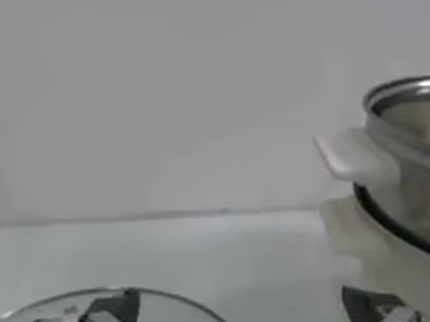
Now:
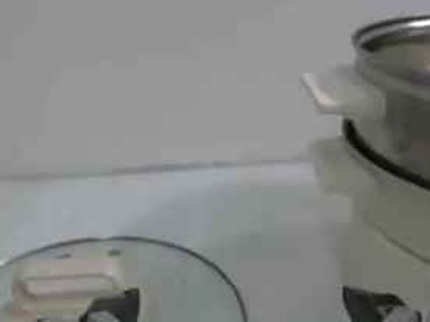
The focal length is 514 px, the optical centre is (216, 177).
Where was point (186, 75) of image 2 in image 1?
[194, 124]
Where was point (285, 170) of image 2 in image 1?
[292, 218]
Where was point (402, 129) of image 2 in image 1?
[415, 198]
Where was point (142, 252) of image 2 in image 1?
[150, 305]
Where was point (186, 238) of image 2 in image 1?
[193, 290]
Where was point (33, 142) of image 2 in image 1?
[41, 187]
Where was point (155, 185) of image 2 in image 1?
[161, 233]
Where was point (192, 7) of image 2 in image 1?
[202, 58]
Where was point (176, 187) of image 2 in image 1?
[183, 235]
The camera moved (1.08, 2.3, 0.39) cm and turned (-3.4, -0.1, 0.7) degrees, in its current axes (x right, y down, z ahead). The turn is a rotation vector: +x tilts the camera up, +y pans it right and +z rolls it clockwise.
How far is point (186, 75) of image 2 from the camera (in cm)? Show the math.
In image 1: (194, 124)
Lens distortion: small
Without the rotation = (194, 124) rotated by (3.4, 0.1, -0.7) degrees = (194, 93)
Shift in y = 93 − 75 = 18 px
Pixels from centre = 93 − 177 = -84 px
Depth = (focal length × move down − pixels from centre × move ahead) / shift = (514 × 2.3 − (-84) × 0.39) / 18 = (1182.2 − (-32.76)) / 18 = 1214.96 / 18 = 67.5 cm
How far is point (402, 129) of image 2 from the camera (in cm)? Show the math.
In image 1: (415, 198)
Lens distortion: small
Without the rotation = (415, 198) rotated by (3.4, 0.1, -0.7) degrees = (416, 165)
Shift in y = 165 − 129 = 36 px
Pixels from centre = 165 − 177 = -12 px
Depth = (focal length × move down − pixels from centre × move ahead) / shift = (514 × 2.3 − (-12) × 0.39) / 36 = (1182.2 − (-4.68)) / 36 = 1186.88 / 36 = 33.0 cm
